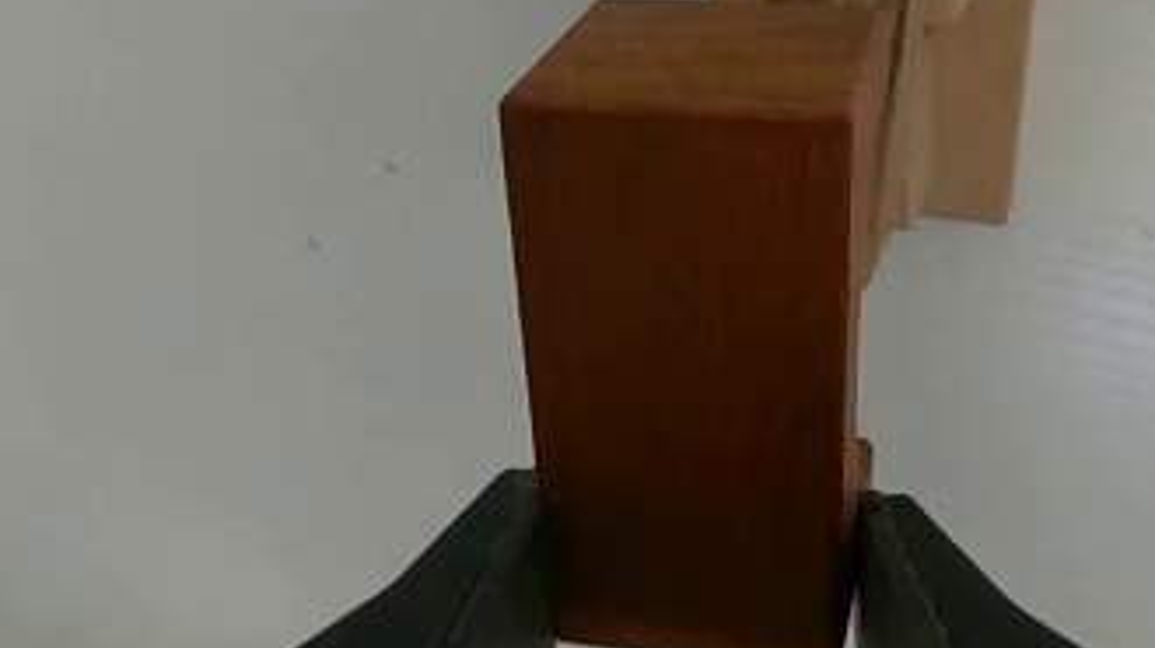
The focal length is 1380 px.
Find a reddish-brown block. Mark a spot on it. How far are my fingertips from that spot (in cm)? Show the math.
Where the fingertips would meet: at (699, 508), depth ≈ 14.9 cm
Reddish-brown block: at (687, 141), depth ≈ 11.0 cm
Ahead = object depth - fingertip depth = 11.0 - 14.9 = -3.9 cm
Right of the fingertips ≈ 0.0 cm
Down from the fingertips ≈ -3.5 cm
Straight-line distance = sqrt(ahead^2 + right^2 + down^2) = sqrt((-3.9)^2 + 0.0^2 + (-3.5)^2) = 5.2 cm
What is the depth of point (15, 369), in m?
0.384
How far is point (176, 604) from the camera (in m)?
0.409
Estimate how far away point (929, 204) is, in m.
0.273
